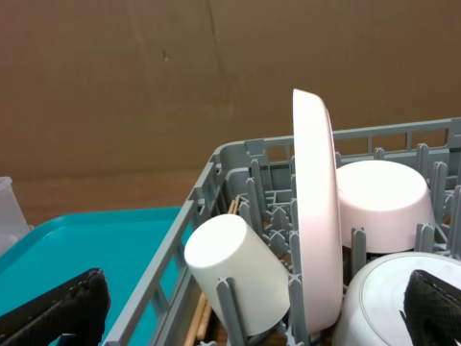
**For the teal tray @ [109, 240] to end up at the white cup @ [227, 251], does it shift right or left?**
Right

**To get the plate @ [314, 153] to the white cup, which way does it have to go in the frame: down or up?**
Down

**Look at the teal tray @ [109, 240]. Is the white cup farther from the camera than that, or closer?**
Closer

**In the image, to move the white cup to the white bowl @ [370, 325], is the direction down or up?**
Down

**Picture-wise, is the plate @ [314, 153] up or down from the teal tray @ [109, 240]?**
Up

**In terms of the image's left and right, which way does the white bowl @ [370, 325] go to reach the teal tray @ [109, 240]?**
Left

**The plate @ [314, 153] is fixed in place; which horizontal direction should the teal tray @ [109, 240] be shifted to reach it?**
Right

